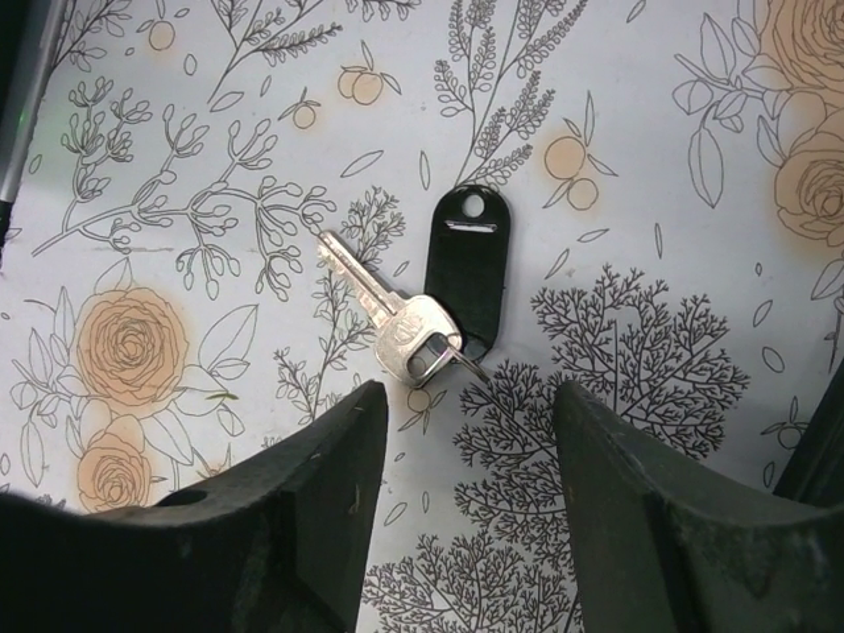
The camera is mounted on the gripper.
Question: Which way should the end effector shift to line up with the key @ (410, 319), left or right?
Answer: left

Question: How far is the black tag @ (468, 243) from the end effector fingertips, in inches?
Answer: 1.6

Question: Approach-axis distance from fingertips to the key @ (410, 319), please. Use inches.
Answer: 0.8

